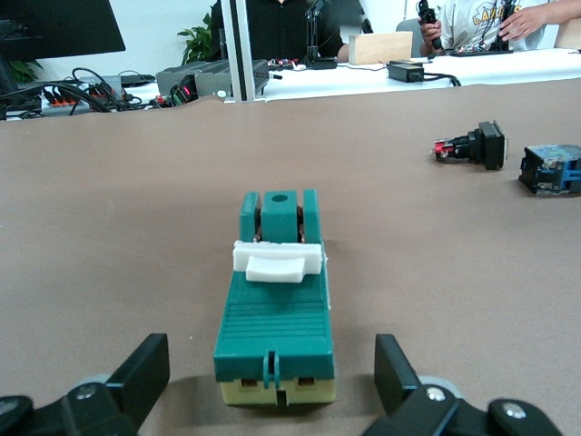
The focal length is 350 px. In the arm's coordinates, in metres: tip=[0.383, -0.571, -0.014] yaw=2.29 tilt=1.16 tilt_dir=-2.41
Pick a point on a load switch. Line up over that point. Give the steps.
Load switch: pixel (278, 292)
Going straight down, the gripper lands at: (271, 355)
Gap right in the picture ~ 0.006 m
Gap up in the picture ~ 0.005 m
Picture right, in the arm's axes = (cos(yaw), sin(yaw)) = (cos(2.29), sin(2.29)) = (-0.659, 0.752)
Picture up, in the arm's axes = (-sin(yaw), cos(yaw)) = (-0.752, -0.659)
Move = gap right * picture right + gap up * picture up = 0.006 * (-0.659, 0.752) + 0.005 * (-0.752, -0.659) = (-0.008, 0.001) m
Target = tip + move = (0.383, -0.571) + (-0.008, 0.001) = (0.375, -0.570) m
Distance to move = sqrt((-0.008)**2 + 0.001**2) = 0.008 m
Lined up before moving (within 0.02 m)? 0.008 < 0.02, so yes
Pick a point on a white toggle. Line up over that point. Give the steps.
White toggle: pixel (278, 261)
Going straight down, the gripper lands at: (271, 355)
Gap right in the picture ~ 0.006 m
Gap up in the picture ~ 0.019 m
Picture right, in the arm's axes = (cos(yaw), sin(yaw)) = (cos(2.29), sin(2.29)) = (-0.659, 0.752)
Picture up, in the arm's axes = (-sin(yaw), cos(yaw)) = (-0.752, -0.659)
Move = gap right * picture right + gap up * picture up = 0.006 * (-0.659, 0.752) + 0.019 * (-0.752, -0.659) = (-0.018, -0.008) m
Target = tip + move = (0.383, -0.571) + (-0.018, -0.008) = (0.365, -0.579) m
Distance to move = sqrt((-0.018)**2 + (-0.008)**2) = 0.01970 m
Lined up before moving (within 0.02 m)? 0.01970 < 0.02, so yes
